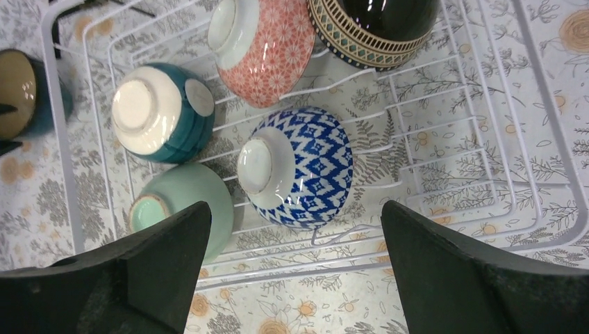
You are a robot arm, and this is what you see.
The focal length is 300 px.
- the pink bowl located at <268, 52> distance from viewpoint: 241 millimetres
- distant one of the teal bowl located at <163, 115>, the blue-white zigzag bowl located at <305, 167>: the teal bowl
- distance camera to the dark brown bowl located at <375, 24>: 218 millimetres
